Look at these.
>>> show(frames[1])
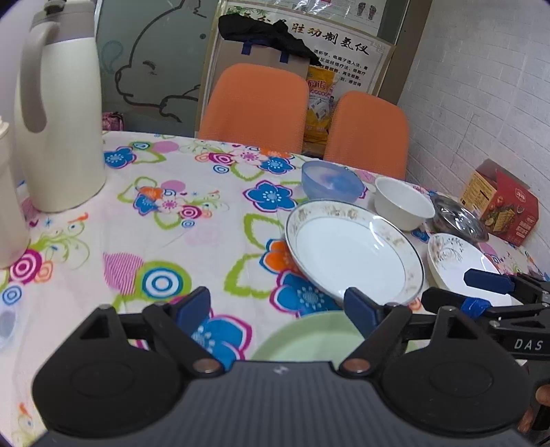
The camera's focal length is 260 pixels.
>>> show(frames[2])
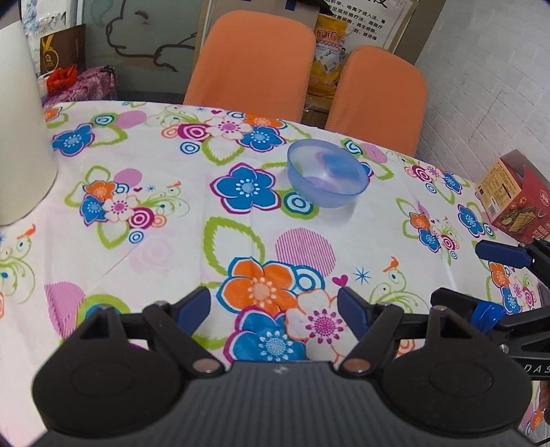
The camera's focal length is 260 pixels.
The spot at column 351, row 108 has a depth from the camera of 78 cm.
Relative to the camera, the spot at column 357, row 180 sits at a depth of 30 cm.
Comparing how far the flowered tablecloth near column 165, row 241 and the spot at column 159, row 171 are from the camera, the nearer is the flowered tablecloth near column 165, row 241.
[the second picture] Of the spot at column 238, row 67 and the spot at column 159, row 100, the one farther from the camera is the spot at column 159, row 100.
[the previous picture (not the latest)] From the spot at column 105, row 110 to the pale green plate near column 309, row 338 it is 169 cm.
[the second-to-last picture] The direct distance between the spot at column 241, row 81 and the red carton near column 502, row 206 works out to 89 cm.
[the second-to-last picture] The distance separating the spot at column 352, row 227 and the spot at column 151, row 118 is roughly 144 cm.
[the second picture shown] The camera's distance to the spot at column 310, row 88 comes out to 103 cm.
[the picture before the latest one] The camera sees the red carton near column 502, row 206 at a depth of 46 cm.
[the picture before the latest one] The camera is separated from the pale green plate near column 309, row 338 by 21 cm.
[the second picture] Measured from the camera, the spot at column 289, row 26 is 60 cm away.
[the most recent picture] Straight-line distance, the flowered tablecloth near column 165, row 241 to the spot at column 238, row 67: 67 cm.
